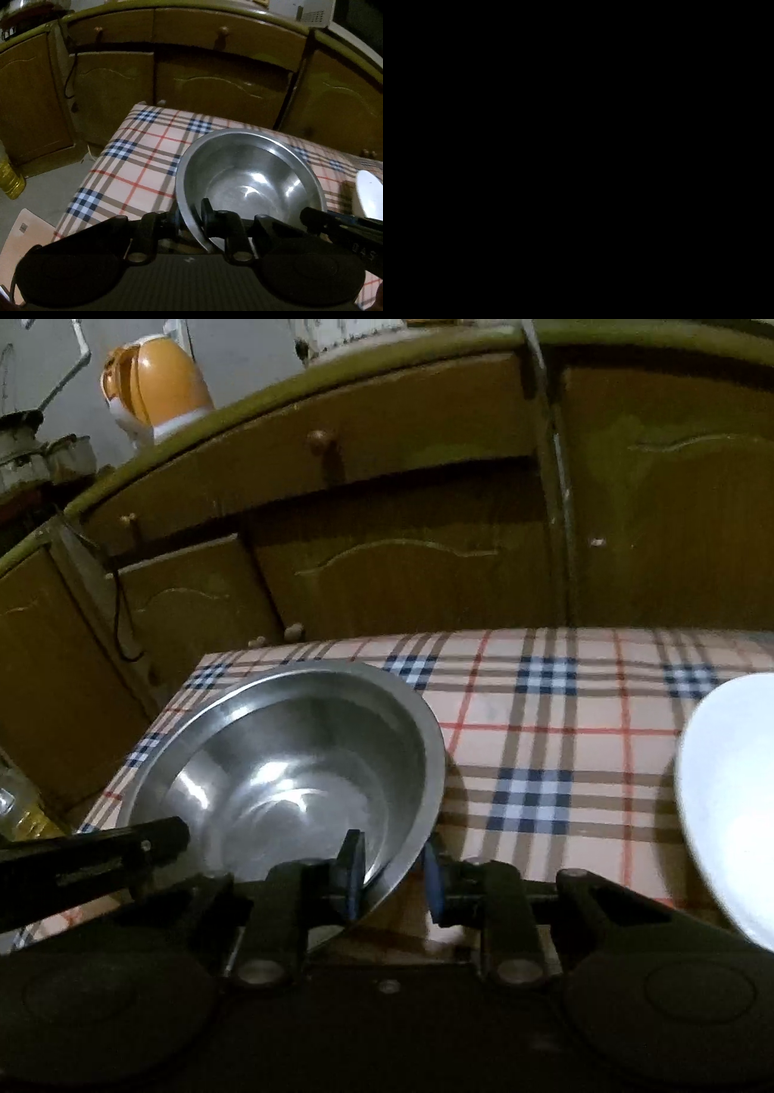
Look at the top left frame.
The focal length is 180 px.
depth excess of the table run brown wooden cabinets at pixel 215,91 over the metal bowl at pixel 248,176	0.245 m
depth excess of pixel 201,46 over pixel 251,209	0.171 m
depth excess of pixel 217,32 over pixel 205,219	0.217 m
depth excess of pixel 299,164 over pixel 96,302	0.161 m
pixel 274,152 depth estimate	0.213 m
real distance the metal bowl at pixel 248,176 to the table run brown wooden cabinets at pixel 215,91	0.327 m
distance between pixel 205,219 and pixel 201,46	0.407 m
